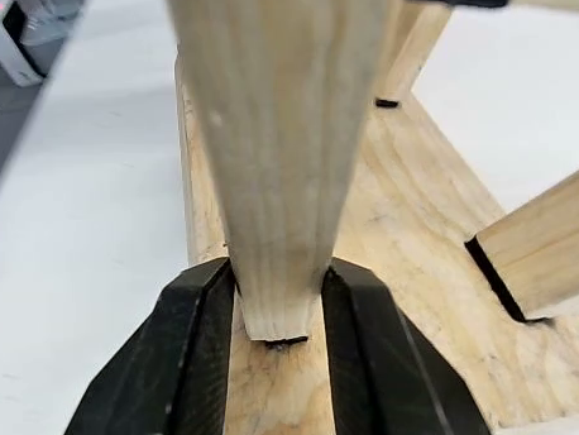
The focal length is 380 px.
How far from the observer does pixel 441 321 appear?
137mm

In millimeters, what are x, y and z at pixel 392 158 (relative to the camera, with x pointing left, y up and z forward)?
(-53, 30, 203)

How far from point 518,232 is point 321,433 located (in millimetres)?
96

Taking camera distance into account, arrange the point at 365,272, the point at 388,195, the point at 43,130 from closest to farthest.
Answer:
the point at 365,272 < the point at 388,195 < the point at 43,130

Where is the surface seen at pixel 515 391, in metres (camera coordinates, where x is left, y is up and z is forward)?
(-0.074, -0.057, 0.125)

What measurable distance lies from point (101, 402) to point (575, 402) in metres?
0.144

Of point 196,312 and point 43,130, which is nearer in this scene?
point 196,312

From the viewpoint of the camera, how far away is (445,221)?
6.72 inches

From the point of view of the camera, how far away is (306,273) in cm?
8.4

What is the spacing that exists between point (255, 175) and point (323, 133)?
12 millimetres

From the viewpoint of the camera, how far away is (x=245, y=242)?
7.3cm

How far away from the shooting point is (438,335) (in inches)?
5.26

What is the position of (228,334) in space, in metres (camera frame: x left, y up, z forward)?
(0.014, -0.028, 0.088)

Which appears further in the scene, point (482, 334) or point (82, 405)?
point (482, 334)

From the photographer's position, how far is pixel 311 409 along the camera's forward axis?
110 mm

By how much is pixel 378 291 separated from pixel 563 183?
0.091 m

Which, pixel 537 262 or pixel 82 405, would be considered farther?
pixel 537 262

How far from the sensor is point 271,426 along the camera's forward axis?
0.106 metres

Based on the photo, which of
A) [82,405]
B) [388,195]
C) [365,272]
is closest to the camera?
[82,405]

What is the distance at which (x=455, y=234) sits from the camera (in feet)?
0.542

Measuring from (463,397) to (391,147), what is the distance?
16.7cm

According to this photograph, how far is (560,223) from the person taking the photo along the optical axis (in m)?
0.126

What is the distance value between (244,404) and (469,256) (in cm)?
10.7
